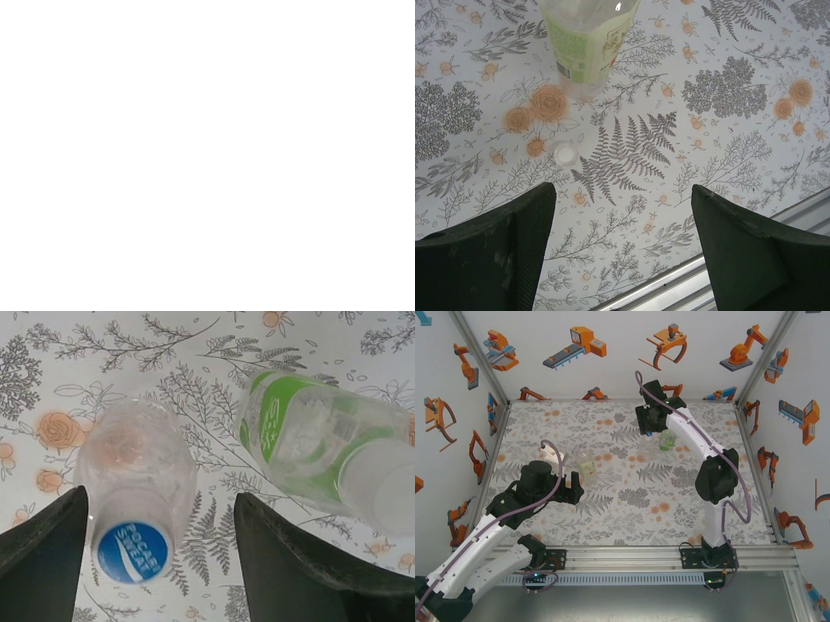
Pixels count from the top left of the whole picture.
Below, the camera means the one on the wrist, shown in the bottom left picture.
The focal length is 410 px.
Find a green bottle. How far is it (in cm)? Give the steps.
Position in the image: (309, 432)
Edges: (323, 510), (368, 396)
Size in pixels = sqrt((368 - 323)**2 + (510 - 396)**2) = 123 px
Actual size ~ 5.4 cm
Depth = focal length * actual size / size in pixels = 410 * 5.4 / 123 = 18.0 cm
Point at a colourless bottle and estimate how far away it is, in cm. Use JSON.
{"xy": [137, 458], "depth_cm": 29.6}
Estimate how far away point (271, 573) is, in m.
0.096
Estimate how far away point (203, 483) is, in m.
0.308
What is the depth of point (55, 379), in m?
0.283
